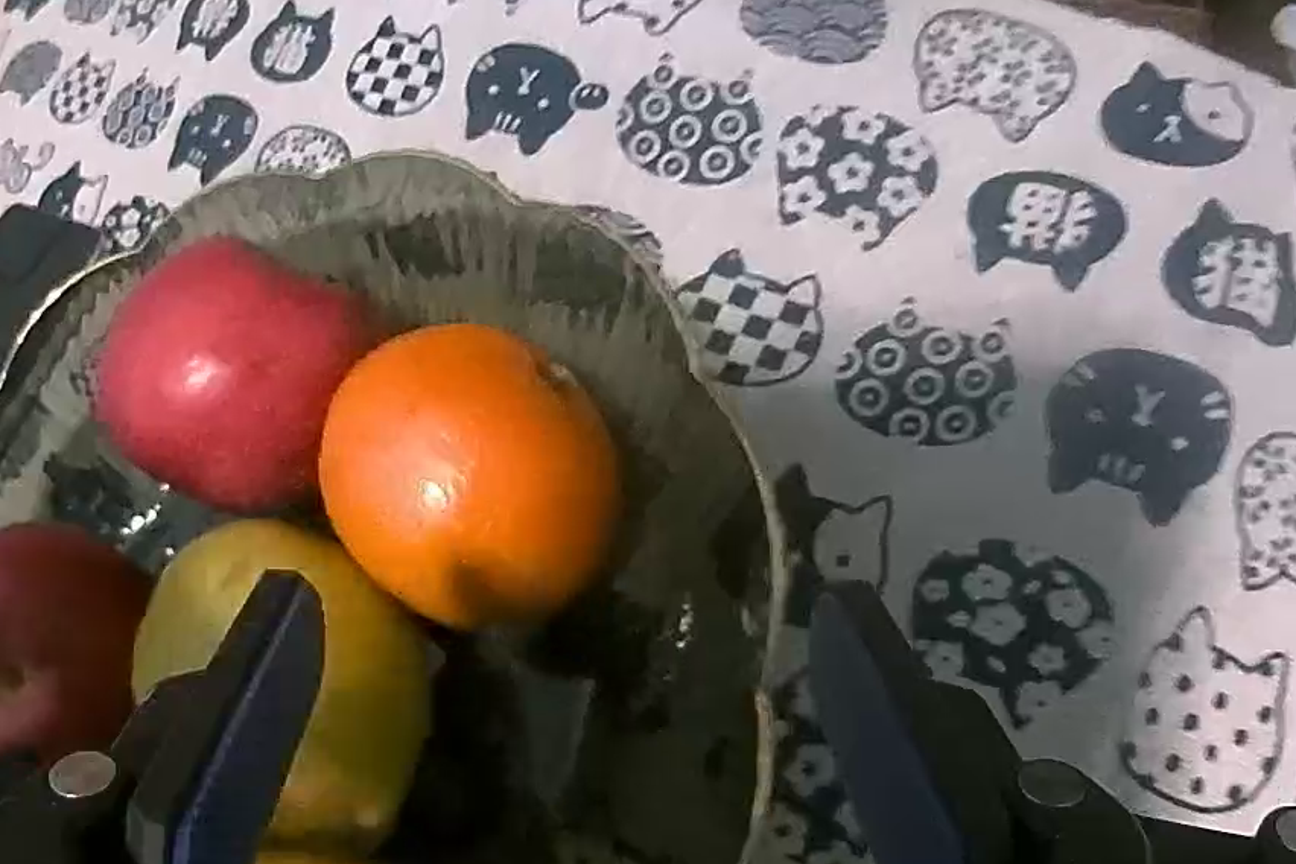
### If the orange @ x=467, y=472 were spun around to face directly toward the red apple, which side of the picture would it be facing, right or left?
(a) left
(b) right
a

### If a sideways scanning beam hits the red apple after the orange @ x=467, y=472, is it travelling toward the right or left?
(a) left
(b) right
a

